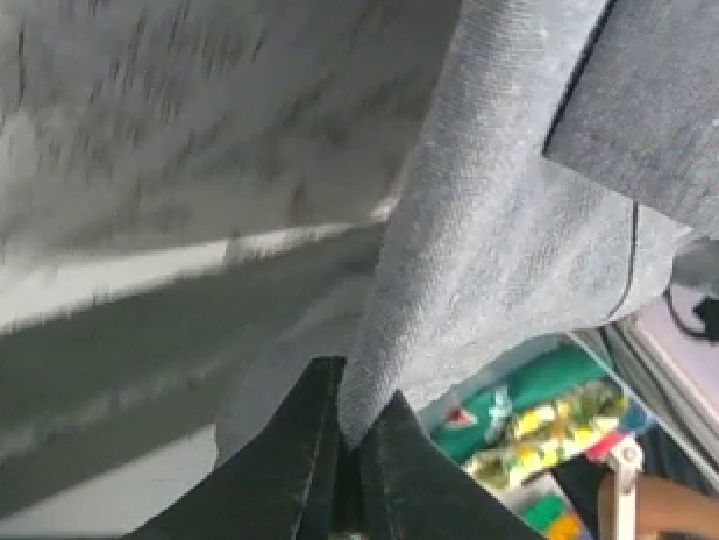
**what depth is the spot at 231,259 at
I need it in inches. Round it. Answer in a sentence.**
I'd say 10 inches.

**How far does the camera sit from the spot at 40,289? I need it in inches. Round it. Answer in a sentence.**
It's roughly 8 inches from the lens.

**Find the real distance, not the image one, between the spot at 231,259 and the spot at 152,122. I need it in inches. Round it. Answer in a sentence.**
That's roughly 3 inches.

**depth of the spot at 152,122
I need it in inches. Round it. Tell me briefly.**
Roughly 7 inches.

